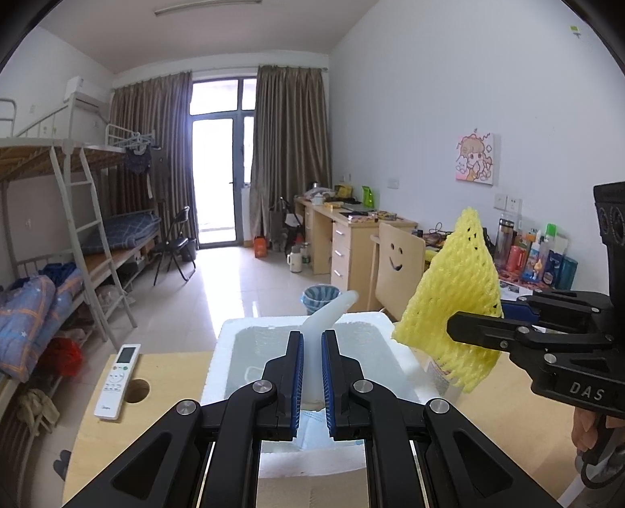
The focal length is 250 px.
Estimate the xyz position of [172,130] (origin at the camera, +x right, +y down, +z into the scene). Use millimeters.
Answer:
(-1917, -1761, 2745)

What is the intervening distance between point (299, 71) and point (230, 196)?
7.161 ft

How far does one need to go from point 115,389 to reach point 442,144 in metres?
1.887

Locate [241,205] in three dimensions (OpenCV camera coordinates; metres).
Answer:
(-1.038, -0.717, 3.524)

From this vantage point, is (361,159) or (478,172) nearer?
(478,172)

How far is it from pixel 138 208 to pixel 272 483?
382.8cm

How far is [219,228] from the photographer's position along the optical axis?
3.561 metres

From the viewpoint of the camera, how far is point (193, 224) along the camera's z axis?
10.823 feet

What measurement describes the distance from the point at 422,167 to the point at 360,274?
925 mm

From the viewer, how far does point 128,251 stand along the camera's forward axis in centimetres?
209.7

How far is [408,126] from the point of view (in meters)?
1.694

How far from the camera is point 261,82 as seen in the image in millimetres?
2885

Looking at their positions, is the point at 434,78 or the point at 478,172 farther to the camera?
the point at 434,78

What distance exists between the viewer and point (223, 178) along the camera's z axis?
335.7cm

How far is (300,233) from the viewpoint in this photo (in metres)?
2.985

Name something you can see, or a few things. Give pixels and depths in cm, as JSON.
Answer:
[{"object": "white foam strip", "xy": [328, 312], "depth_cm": 13.7}, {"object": "white remote", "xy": [118, 380], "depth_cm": 28.0}, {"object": "open white foam box", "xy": [229, 336], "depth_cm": 22.1}, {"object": "wooden table", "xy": [168, 372], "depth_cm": 34.9}, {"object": "sleeve", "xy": [455, 291], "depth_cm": 12.1}]

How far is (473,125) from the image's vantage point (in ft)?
3.558

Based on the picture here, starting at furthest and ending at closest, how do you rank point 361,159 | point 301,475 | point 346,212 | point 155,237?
point 155,237
point 361,159
point 346,212
point 301,475
